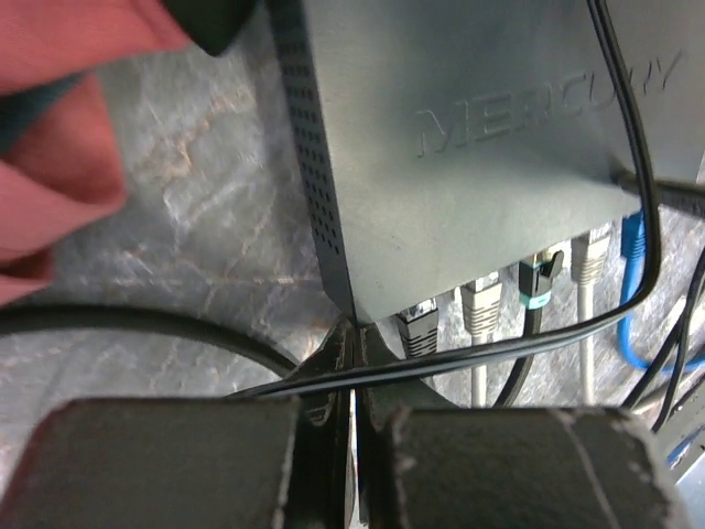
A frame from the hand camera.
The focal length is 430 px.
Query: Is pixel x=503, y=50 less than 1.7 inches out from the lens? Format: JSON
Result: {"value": false}
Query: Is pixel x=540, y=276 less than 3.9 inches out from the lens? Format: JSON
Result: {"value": false}
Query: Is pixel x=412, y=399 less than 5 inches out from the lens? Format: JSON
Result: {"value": true}
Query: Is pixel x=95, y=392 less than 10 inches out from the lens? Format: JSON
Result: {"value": true}
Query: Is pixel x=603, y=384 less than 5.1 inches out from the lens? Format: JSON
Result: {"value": false}
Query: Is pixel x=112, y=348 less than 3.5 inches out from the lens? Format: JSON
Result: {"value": false}
